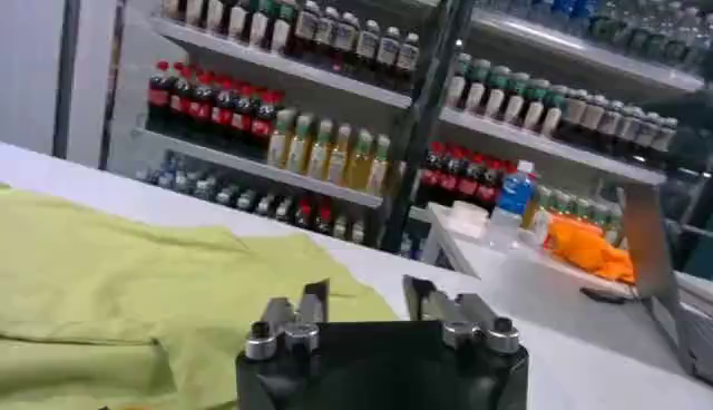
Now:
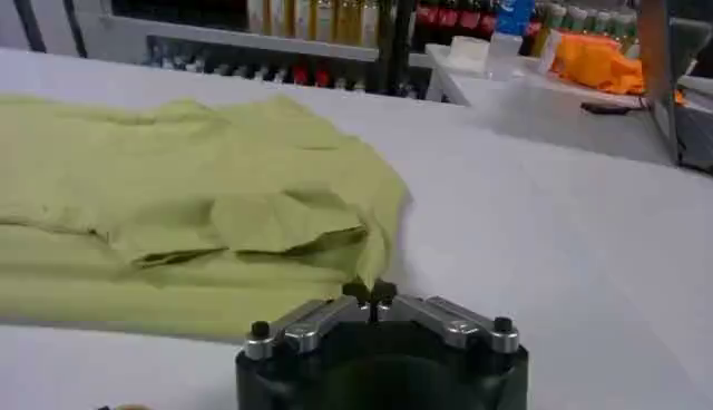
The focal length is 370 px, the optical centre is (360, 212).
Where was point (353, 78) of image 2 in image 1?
[353, 218]
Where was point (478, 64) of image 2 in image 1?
[477, 229]
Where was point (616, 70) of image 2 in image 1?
[605, 257]
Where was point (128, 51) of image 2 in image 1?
[147, 159]
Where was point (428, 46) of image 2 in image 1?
[430, 204]
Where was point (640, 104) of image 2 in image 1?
[632, 294]
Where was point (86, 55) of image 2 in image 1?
[107, 157]
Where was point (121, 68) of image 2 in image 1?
[146, 188]
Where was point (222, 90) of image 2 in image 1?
[241, 227]
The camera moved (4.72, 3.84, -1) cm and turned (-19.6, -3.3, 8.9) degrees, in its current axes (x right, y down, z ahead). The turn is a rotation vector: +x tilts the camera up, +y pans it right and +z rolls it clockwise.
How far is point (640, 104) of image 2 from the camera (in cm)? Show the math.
Match in image 1: (632, 294)
Lens distortion: small
With the camera's turn undone = (632, 294) rotated by (19.6, 3.3, -8.9) degrees = (667, 120)
Disparity in x = 667 − 640 = 27 px
Pixels from centre = 667 − 360 = 307 px
Depth = (focal length × move right − pixels from centre × move ahead) / disparity = (370 × 4.72 − 307 × (-1)) / 27 = (1746.4 − (-307)) / 27 = 2053.4 / 27 = 76.1 cm
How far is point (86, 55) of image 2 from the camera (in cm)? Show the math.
Match in image 1: (107, 157)
Lens distortion: small
With the camera's turn undone = (107, 157) rotated by (19.6, 3.3, -8.9) degrees = (99, 64)
Disparity in x = 99 − 86 = 13 px
Pixels from centre = 99 − 360 = -261 px
Depth = (focal length × move right − pixels from centre × move ahead) / disparity = (370 × 4.72 − (-261) × (-1)) / 13 = (1746.4 − 261) / 13 = 1485.4 / 13 = 114.3 cm
